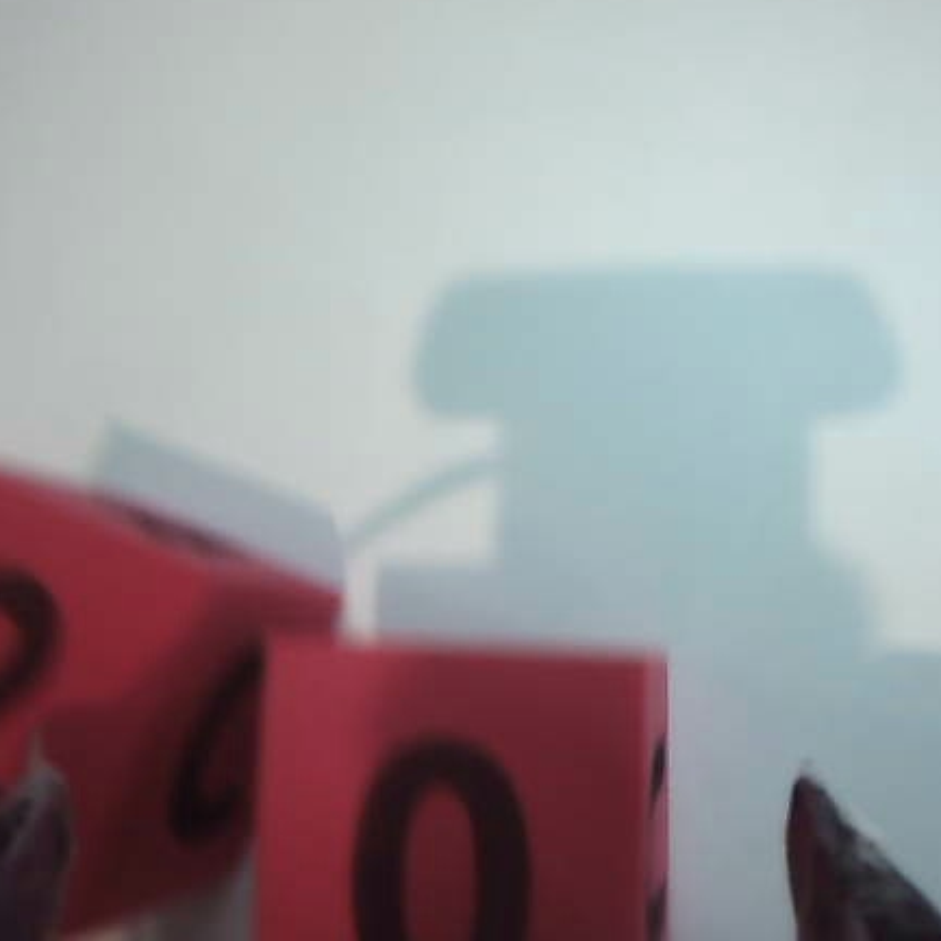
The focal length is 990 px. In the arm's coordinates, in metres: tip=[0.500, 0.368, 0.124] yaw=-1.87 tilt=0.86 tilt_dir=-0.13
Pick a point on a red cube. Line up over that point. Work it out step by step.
Red cube: at (453, 794)
Where the gripper would land: (489, 783)
Gap right in the image ≈ -0.005 m
Gap up in the image ≈ -0.001 m
Image right, in the arm's axes = (cos(yaw), sin(yaw)) = (cos(-1.87), sin(-1.87)) = (-0.295, -0.956)
Image up, in the arm's axes = (-sin(yaw), cos(yaw)) = (0.956, -0.295)
Move = gap right × image right + gap up × image up = -0.005 × (-0.295, -0.956) + (-0.001) × (0.956, -0.295) = (0.001, 0.005) m
New position = tip + move = (0.500, 0.368) + (0.001, 0.005) = (0.501, 0.373) m
Length of the move = √(0.001² + 0.005²) = 0.005 m
Lined up before moving (within 0.02 m)? 0.005 < 0.02, so yes
